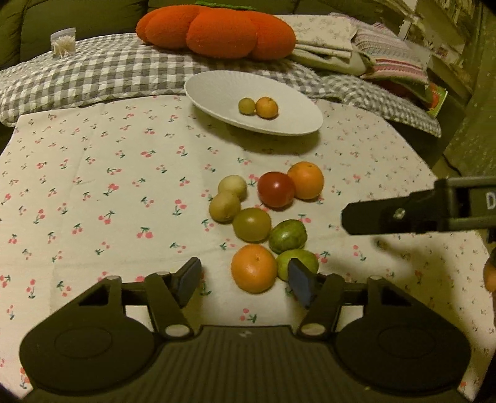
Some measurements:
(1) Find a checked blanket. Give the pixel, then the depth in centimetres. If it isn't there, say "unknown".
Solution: (102, 71), 28.9 cm
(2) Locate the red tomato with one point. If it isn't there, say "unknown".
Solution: (275, 189)
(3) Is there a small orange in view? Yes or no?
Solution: Yes
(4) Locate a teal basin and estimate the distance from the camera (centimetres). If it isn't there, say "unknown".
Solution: unknown
